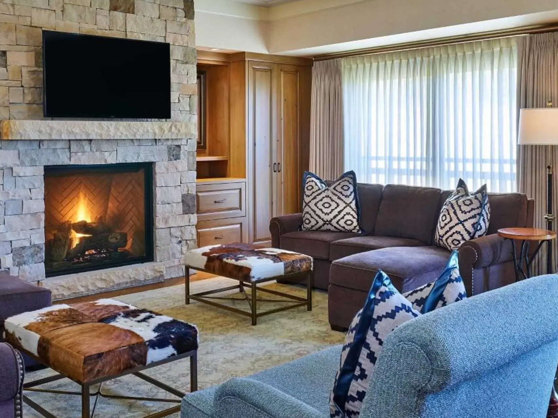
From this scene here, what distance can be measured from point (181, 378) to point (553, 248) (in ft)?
11.6

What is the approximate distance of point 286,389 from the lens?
2260 mm

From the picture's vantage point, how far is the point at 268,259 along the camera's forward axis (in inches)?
183

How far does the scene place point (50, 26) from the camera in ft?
17.1

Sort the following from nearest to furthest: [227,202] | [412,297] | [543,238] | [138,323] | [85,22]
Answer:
1. [412,297]
2. [138,323]
3. [543,238]
4. [85,22]
5. [227,202]

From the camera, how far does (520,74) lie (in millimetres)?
5745

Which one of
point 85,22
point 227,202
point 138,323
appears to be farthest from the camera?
point 227,202

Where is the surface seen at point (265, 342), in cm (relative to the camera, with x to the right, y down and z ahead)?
(-9, 84, 419)

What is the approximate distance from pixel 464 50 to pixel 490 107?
0.60 meters

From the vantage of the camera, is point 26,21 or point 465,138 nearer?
point 26,21

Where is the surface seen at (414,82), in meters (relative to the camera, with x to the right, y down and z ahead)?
(1.36, -1.28, 6.62)

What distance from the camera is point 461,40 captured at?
610cm

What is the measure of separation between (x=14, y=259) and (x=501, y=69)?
14.7 ft

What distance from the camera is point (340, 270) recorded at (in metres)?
4.50

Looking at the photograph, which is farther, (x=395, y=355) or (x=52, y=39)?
(x=52, y=39)

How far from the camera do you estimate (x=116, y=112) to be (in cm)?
558

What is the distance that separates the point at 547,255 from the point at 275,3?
374 cm

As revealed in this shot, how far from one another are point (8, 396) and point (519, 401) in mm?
1584

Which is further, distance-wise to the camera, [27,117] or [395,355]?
[27,117]

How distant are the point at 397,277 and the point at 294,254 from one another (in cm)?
87

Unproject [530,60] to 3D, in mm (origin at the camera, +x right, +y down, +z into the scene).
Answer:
(2151, -1278, 5665)

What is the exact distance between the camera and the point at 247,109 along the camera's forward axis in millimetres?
6997

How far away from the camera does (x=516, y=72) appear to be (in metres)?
5.79
